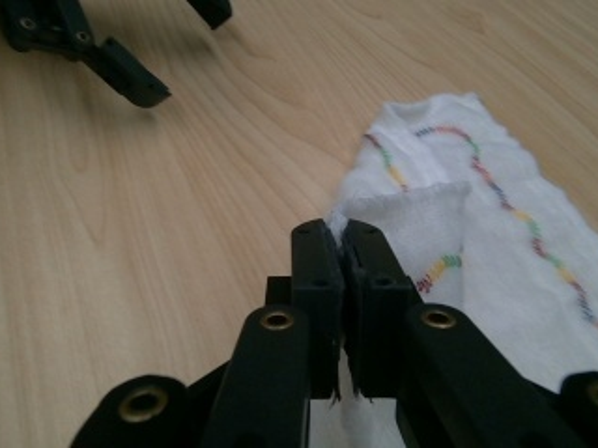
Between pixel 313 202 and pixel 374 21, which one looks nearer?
pixel 313 202

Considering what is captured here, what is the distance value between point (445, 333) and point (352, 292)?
22 mm

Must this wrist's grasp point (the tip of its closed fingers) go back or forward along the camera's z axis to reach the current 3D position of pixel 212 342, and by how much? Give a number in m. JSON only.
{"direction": "forward", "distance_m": 0.056}

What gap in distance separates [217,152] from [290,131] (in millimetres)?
44

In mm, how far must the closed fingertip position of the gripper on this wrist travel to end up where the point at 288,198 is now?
101

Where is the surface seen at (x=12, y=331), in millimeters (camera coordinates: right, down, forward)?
(-119, 44, 167)

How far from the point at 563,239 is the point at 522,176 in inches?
1.62

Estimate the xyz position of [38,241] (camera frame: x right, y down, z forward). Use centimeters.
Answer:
(-12.3, 0.8, 19.1)

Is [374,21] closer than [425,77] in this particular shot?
No

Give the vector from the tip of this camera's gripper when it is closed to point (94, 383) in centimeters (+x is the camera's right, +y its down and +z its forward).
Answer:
(-8.9, 5.6, 4.6)

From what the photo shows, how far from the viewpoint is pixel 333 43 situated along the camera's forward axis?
0.936ft

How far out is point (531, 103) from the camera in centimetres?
26.1

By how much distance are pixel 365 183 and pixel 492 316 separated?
8.3 cm

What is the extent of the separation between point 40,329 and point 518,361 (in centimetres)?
19.7

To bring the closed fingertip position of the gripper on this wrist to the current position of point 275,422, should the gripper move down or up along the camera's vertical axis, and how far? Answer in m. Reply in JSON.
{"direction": "down", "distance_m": 0.018}

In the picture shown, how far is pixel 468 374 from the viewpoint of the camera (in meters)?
0.056

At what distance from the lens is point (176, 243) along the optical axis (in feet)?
0.633

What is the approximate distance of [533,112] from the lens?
256mm

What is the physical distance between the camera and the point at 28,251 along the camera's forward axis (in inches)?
7.38

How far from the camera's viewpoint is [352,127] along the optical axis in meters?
0.241

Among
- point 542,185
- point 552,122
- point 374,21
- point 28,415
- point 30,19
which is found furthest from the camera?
point 374,21

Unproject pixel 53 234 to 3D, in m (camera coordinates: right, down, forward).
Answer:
(-0.117, 0.005, 0.193)

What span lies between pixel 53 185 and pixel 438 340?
0.210m

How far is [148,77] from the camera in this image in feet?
0.698

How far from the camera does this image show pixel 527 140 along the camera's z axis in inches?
9.53

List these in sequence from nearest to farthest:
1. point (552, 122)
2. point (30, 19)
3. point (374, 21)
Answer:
point (30, 19) < point (552, 122) < point (374, 21)
